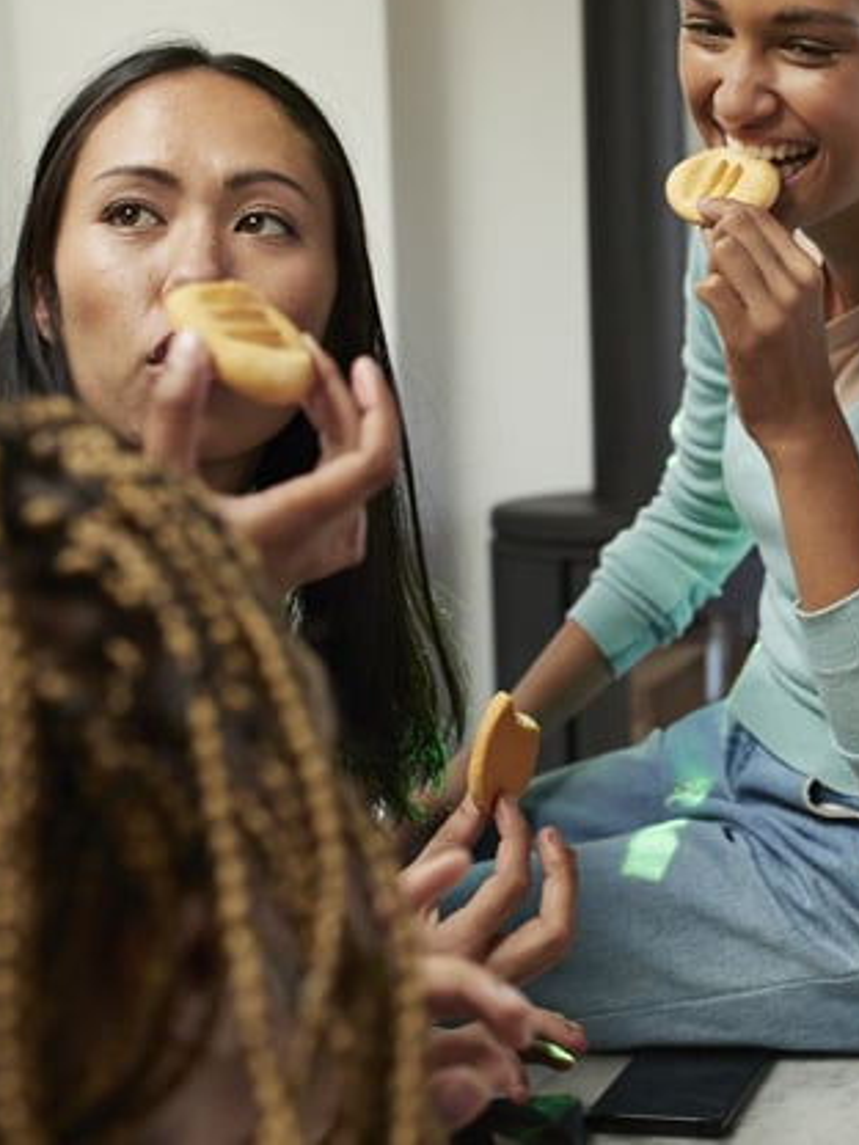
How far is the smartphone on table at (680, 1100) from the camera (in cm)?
125.5
